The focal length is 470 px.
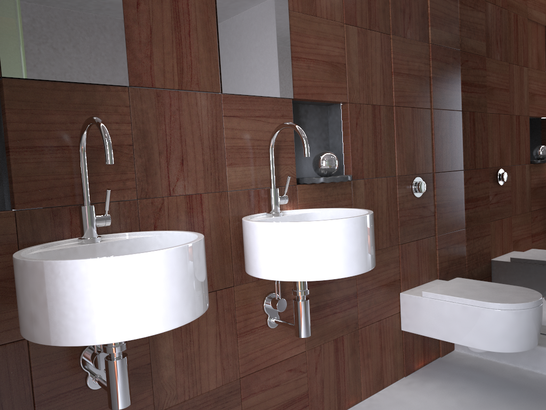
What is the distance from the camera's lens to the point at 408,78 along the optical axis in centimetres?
222

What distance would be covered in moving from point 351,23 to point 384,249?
0.98 meters

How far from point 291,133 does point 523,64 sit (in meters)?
1.33

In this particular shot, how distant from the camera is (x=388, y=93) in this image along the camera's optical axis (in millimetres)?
2127

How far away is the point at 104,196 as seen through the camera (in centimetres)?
129

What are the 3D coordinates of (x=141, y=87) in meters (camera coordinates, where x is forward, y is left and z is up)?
(1.36, 0.38, 0.34)

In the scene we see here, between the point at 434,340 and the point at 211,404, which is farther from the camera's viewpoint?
the point at 434,340

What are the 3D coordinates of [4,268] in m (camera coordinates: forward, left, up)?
(1.13, 0.64, -0.15)

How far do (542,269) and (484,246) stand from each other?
30 cm

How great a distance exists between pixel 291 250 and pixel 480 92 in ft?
5.55

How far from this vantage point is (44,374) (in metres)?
1.19

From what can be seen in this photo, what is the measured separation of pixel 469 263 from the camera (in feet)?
8.49

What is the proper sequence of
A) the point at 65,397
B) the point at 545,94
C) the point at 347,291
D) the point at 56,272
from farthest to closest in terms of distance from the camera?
1. the point at 545,94
2. the point at 347,291
3. the point at 65,397
4. the point at 56,272

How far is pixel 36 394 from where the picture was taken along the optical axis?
1.18m

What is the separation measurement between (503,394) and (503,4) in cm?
183

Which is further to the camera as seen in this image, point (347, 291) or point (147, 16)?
point (347, 291)

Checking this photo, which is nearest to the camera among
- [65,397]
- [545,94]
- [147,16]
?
[65,397]

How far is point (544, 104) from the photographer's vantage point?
2.24 meters

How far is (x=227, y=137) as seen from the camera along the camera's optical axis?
1553 mm

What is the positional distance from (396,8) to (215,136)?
3.88ft

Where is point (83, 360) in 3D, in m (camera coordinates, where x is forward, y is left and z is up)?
(1.25, 0.50, -0.41)

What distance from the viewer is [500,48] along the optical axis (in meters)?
2.36

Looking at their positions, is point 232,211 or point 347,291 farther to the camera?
point 347,291
